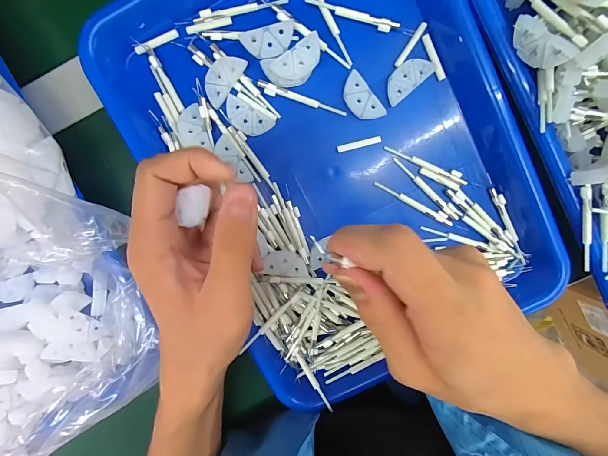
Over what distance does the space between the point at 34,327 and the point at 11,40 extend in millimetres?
225

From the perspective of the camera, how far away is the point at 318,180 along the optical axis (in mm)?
257

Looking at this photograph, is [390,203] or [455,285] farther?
[390,203]

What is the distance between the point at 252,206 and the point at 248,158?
0.354 feet

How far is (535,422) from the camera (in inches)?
6.61

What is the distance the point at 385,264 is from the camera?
0.13 meters

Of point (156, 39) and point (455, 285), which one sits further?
point (156, 39)

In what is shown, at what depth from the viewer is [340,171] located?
256mm

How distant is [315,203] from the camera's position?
0.26 meters

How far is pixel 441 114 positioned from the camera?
249 millimetres

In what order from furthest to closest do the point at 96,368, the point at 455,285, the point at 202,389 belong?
the point at 96,368, the point at 202,389, the point at 455,285

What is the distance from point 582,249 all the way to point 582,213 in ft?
0.09

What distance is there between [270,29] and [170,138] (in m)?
0.11

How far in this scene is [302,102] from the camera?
24.5 cm

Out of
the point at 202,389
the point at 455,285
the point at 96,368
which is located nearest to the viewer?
the point at 455,285

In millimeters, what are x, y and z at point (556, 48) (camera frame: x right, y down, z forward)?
(150, -107, 193)

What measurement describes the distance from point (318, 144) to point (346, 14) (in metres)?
0.09

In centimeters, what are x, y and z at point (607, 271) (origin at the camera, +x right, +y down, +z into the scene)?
(22.1, 3.2, 23.6)

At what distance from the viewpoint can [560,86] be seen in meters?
0.20

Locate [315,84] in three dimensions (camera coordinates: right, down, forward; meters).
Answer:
(0.009, -0.108, 0.244)

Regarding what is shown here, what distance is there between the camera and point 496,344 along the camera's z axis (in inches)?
5.57

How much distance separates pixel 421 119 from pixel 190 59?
0.589ft

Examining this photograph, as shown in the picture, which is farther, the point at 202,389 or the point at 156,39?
the point at 156,39
